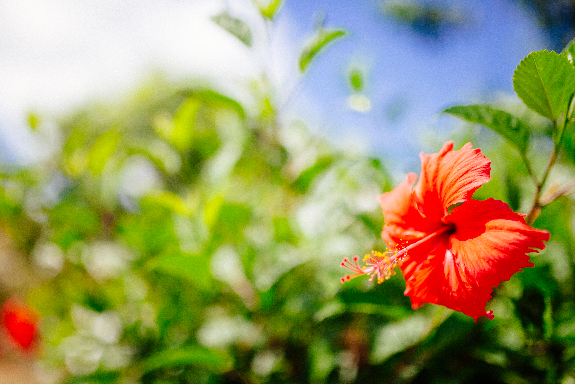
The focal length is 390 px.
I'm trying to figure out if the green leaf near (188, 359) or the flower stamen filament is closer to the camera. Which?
the flower stamen filament

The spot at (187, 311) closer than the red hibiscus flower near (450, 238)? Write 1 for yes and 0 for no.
0

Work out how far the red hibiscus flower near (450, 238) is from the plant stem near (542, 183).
about 2.4 inches

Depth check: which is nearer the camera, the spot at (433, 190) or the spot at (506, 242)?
the spot at (506, 242)

